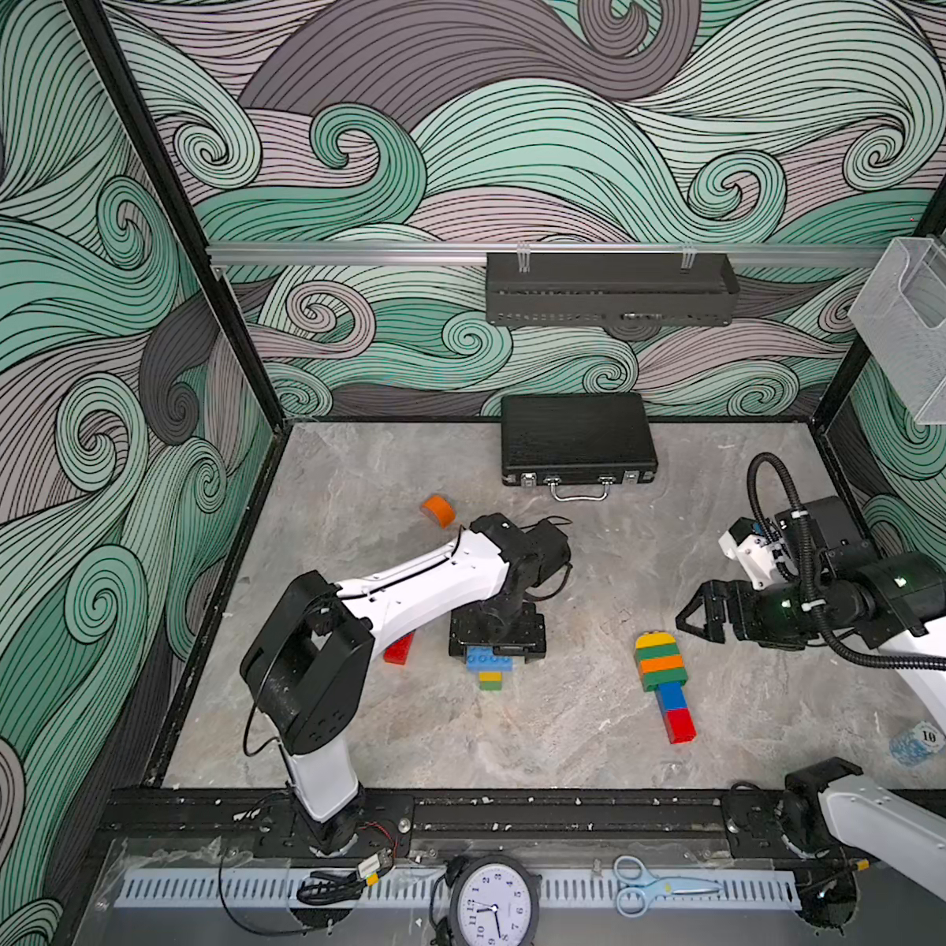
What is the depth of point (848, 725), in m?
0.835
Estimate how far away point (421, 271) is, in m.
1.028
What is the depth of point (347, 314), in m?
1.090
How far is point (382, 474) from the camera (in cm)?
115.5
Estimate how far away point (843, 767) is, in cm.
66.7
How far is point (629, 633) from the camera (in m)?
0.925
